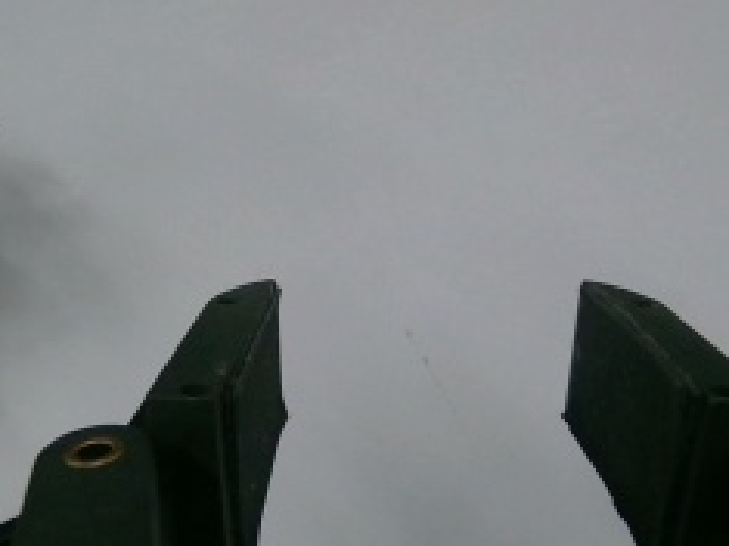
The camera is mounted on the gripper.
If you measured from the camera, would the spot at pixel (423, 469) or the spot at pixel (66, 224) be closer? the spot at pixel (423, 469)
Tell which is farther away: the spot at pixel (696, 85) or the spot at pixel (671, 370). the spot at pixel (696, 85)
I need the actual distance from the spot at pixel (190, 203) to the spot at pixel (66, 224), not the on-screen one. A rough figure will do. 58 mm
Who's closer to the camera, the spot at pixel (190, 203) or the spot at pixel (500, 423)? the spot at pixel (500, 423)
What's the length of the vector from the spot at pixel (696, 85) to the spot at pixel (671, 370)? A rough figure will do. 298 mm
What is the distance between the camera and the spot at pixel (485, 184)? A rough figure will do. 296 mm
